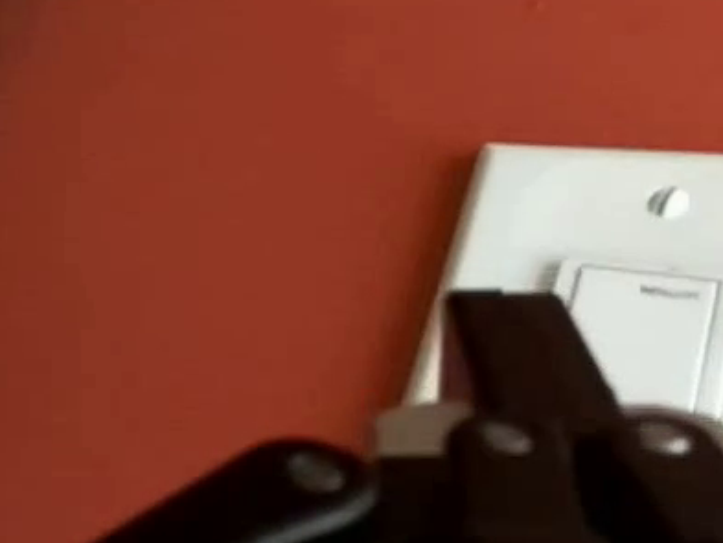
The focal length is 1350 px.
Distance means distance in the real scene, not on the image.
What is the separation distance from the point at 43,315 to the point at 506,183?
0.329 feet

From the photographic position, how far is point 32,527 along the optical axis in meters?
0.25

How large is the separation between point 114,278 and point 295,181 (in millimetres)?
43

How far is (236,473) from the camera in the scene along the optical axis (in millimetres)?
121

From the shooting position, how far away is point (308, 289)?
0.868 ft

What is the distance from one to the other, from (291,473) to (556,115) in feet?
0.54

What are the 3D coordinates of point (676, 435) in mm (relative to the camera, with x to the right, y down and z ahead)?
(29, 15, 131)

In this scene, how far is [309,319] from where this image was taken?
0.26 m

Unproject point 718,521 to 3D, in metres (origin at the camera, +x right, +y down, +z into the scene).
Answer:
(0.029, 0.020, 0.114)

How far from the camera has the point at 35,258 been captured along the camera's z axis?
288 millimetres

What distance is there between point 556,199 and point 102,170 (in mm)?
104

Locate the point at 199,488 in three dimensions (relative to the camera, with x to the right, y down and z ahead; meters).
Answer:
(-0.014, 0.019, 0.119)

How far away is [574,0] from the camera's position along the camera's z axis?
28.2cm

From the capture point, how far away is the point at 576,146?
26.4 centimetres

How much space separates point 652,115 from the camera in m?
0.26

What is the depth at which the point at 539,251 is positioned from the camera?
0.25 metres
